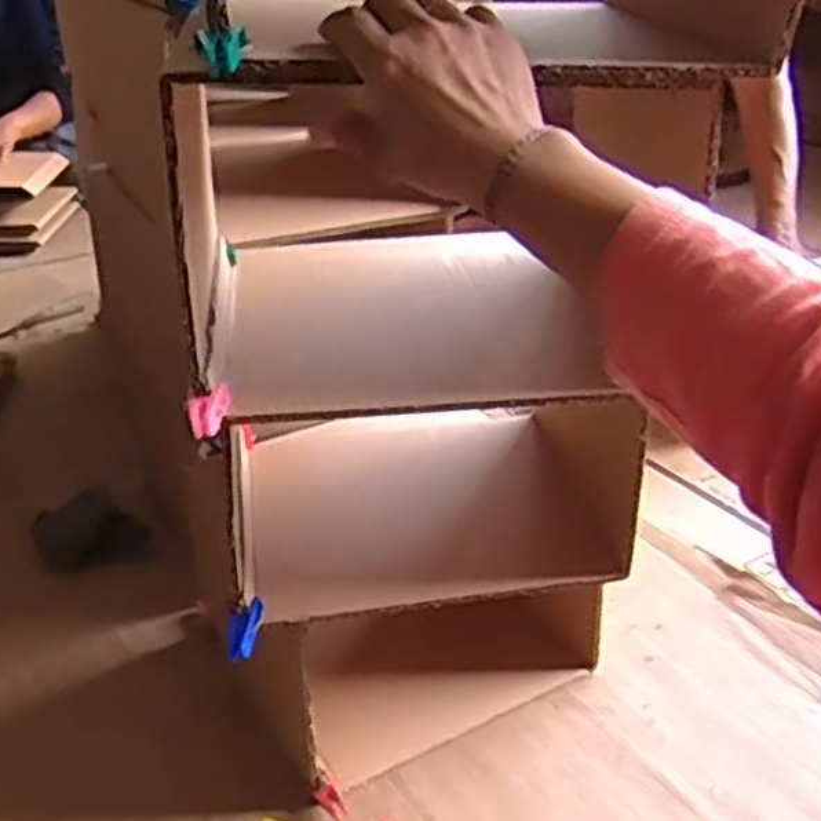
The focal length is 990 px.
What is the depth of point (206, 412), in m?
0.565
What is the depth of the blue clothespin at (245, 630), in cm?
71.9
